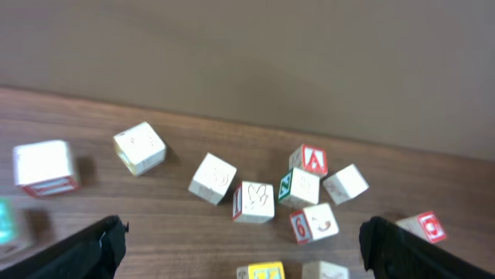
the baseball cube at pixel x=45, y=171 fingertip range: 6.4 inches
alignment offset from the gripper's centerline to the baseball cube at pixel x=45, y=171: left: 5.6 inches, down: 1.0 inches
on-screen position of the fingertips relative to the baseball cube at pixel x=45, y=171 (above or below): below
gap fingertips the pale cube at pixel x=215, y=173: 4.9 inches
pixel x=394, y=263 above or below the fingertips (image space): below
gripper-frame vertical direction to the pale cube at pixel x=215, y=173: down
